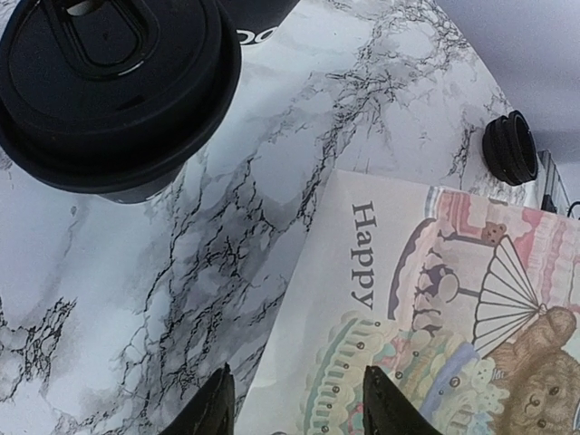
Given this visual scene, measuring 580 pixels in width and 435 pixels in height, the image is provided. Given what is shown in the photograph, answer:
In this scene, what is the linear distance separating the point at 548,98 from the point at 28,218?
0.70 metres

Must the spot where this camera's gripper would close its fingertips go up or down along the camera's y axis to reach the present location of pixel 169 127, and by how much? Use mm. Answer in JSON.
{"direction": "up", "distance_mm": 79}

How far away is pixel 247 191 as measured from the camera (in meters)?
0.20

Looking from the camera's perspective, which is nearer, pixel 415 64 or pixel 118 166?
pixel 118 166

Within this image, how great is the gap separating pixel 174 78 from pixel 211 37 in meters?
0.02

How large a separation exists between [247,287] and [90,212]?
0.11 meters

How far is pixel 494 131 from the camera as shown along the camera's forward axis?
0.998 feet

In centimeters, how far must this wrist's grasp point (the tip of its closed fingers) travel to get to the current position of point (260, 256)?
11.6

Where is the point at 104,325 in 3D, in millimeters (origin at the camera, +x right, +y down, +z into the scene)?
(-117, 63, 156)

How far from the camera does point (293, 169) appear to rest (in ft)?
0.72

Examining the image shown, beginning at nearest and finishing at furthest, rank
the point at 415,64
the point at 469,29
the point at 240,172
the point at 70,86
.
1. the point at 70,86
2. the point at 240,172
3. the point at 415,64
4. the point at 469,29

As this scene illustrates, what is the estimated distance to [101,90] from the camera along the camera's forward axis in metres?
0.06

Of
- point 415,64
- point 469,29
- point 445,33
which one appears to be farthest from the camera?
point 469,29

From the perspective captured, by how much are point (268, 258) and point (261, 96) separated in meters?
0.12

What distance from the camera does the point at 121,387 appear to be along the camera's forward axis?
154 mm

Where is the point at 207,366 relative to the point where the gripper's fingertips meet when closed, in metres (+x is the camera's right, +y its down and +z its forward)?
(-0.059, 0.040, 0.086)

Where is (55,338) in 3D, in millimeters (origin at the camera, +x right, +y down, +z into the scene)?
(-149, 71, 141)

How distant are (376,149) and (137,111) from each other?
0.716 ft

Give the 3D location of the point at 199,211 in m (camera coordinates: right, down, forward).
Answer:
(-0.061, -0.008, 0.189)

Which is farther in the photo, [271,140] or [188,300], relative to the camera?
[271,140]

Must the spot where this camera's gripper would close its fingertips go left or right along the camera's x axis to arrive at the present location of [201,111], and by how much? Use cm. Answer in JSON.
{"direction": "left", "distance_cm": 2.8}

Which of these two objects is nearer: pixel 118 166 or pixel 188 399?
pixel 118 166

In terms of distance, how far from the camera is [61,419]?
13.2 centimetres

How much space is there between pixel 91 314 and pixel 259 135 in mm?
165

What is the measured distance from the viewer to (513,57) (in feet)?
1.25

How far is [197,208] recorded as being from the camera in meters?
0.19

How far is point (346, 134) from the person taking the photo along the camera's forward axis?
0.792 feet
